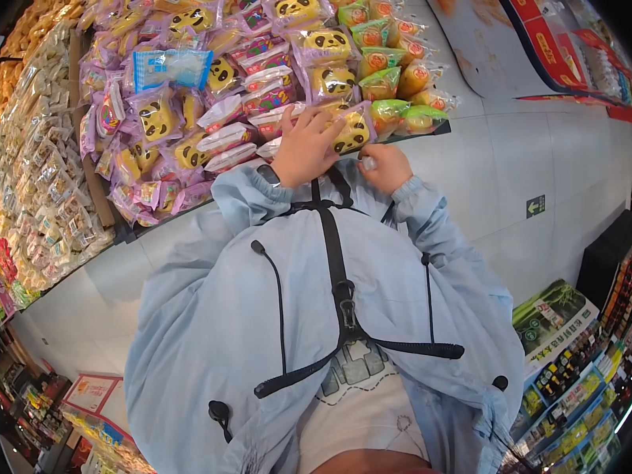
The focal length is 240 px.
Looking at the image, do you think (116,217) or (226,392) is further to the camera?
(116,217)

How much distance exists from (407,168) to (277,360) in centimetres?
34.8

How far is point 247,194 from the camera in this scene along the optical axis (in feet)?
1.000

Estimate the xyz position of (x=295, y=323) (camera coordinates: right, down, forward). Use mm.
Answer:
(-16, 65, 176)

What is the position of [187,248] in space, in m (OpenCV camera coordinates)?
(-0.173, 0.015, 0.295)

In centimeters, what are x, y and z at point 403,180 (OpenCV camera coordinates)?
(14.2, -9.2, 37.0)

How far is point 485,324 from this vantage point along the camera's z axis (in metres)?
0.189

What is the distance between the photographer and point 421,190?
0.355 m

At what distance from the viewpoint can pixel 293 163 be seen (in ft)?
1.103

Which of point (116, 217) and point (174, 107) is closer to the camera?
point (174, 107)

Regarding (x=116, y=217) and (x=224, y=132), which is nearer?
(x=224, y=132)

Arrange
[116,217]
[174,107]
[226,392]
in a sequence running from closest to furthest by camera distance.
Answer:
[226,392]
[174,107]
[116,217]

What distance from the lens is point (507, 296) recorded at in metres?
0.257

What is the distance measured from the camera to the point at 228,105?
38.0 centimetres

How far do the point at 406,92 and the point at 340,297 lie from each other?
0.438 m

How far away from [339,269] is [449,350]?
0.120 m

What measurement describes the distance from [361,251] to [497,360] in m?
0.170

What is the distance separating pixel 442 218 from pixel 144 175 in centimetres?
62.4

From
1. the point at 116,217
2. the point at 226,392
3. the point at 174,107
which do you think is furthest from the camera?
the point at 116,217

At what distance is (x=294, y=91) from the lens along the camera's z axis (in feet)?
1.424

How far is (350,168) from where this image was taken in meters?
0.530

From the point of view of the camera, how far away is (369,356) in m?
0.165

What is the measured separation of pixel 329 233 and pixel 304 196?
171mm
